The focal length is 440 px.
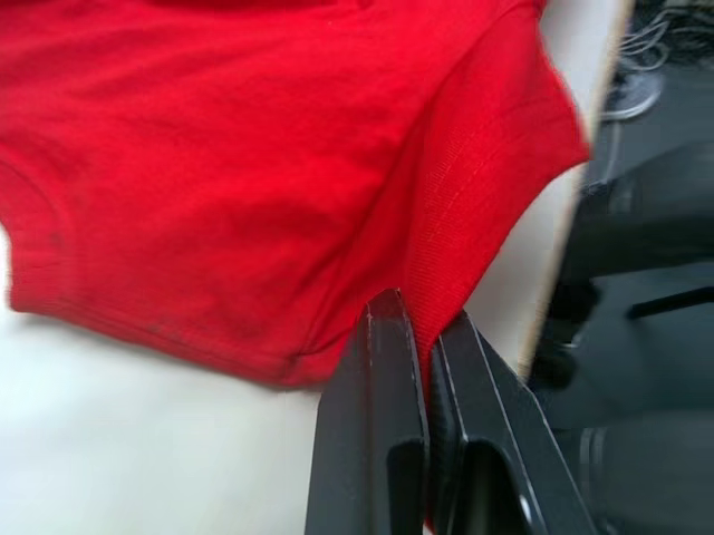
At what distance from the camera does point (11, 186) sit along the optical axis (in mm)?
155

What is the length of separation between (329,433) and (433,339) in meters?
0.022

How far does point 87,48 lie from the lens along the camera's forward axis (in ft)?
0.604

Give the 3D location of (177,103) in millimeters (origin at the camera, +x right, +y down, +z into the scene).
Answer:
(-68, -62, 164)

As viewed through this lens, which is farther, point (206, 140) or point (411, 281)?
point (206, 140)

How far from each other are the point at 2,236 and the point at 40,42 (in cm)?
9.3

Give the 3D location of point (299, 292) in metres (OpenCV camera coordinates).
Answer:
(-0.017, 0.008, 0.131)

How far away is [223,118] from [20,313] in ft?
0.318

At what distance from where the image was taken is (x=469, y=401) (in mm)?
61

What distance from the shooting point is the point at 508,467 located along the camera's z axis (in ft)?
0.181

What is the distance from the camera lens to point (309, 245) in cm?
13.4

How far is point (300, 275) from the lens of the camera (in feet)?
0.433

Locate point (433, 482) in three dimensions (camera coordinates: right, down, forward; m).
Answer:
(0.011, 0.031, 0.063)

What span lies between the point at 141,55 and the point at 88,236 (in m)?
0.085

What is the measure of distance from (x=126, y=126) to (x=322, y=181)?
0.273 feet

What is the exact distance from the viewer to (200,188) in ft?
0.473

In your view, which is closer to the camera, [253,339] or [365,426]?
[365,426]

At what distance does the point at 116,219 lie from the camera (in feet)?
0.471

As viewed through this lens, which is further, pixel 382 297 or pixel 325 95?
pixel 325 95

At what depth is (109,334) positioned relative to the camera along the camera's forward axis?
0.136 m

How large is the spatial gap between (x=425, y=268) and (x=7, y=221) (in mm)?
152
